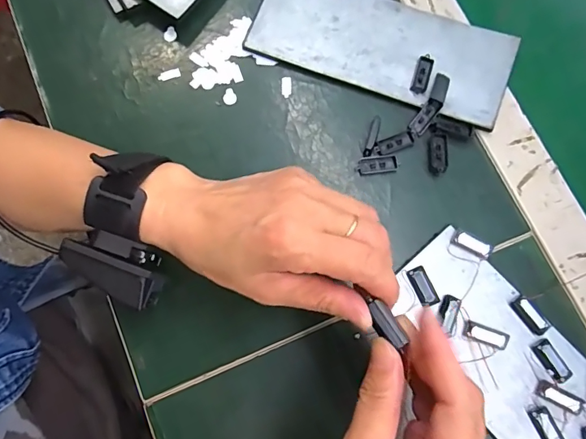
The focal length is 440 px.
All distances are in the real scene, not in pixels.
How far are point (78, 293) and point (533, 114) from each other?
48.1 cm

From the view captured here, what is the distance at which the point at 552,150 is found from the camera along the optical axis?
34.3 centimetres

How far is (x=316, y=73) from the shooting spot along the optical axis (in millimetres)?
348

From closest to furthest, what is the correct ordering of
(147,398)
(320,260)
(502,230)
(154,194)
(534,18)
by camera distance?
(320,260), (154,194), (147,398), (502,230), (534,18)

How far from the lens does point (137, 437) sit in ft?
1.397

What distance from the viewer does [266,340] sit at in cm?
30.9

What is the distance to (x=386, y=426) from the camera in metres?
0.221

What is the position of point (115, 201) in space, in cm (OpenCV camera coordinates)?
(-10.4, -1.1, 25.1)

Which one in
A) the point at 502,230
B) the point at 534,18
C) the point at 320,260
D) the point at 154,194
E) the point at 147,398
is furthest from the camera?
the point at 534,18

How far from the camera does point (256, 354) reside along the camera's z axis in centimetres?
30.6

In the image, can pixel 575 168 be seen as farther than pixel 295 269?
Yes

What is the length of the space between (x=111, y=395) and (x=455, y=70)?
0.424 metres

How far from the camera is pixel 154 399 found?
298 mm

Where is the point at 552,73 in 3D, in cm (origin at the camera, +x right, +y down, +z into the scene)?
(20.5, -11.6, 35.7)

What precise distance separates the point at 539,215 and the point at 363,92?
0.159 metres

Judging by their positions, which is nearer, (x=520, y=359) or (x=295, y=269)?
(x=295, y=269)

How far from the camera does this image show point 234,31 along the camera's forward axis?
354 mm

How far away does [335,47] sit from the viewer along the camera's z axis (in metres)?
0.350

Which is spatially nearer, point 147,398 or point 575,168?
point 147,398

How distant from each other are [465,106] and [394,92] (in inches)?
2.14

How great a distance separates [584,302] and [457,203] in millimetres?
109

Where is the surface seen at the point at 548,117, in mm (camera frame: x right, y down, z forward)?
(196, -79, 348)

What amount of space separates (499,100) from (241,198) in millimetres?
223
